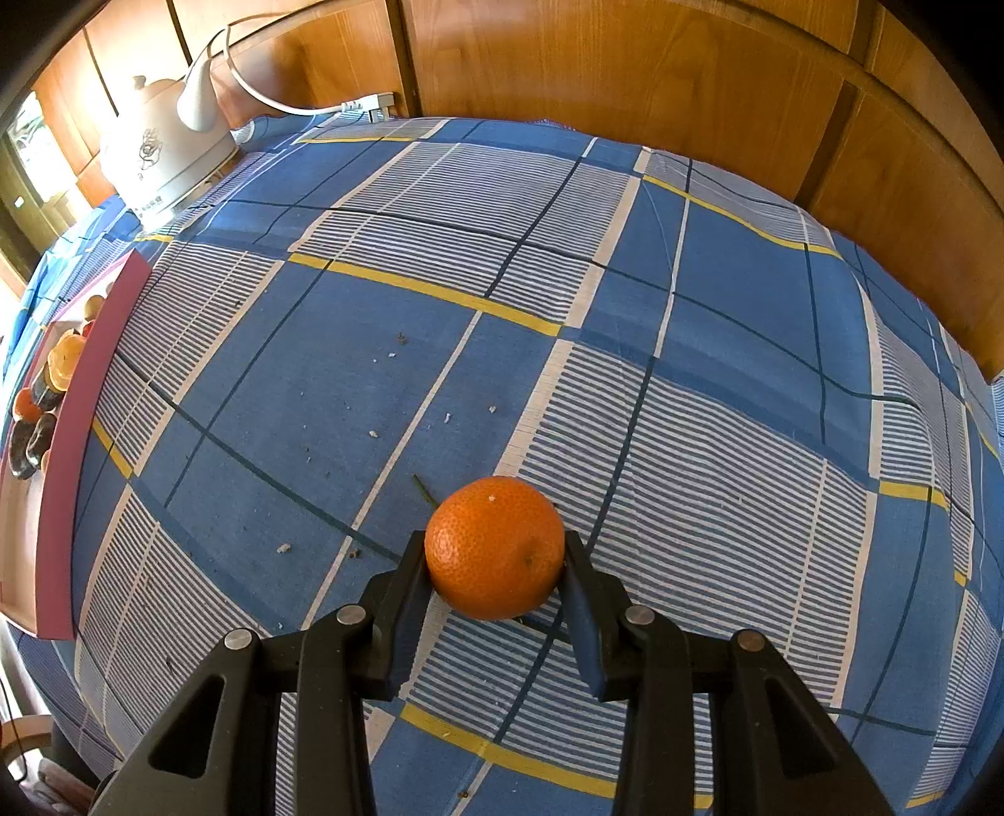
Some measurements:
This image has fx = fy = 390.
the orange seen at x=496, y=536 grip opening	3.8 centimeters
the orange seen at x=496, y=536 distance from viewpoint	9.6 centimeters
